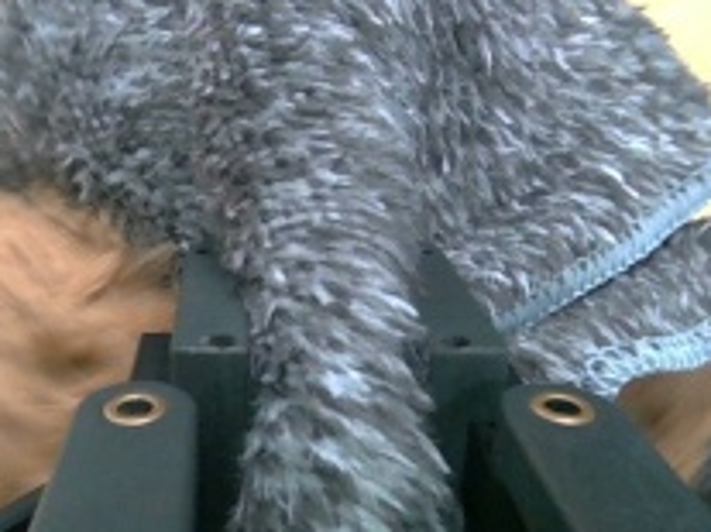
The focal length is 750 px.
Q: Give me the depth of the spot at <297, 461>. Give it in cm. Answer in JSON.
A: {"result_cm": 7.7}
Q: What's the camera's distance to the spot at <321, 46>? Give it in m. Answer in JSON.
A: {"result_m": 0.100}
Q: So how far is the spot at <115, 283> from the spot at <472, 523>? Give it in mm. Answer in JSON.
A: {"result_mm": 64}
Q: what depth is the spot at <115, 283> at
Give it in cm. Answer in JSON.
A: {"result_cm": 11.3}
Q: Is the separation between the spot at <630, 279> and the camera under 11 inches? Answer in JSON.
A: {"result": true}
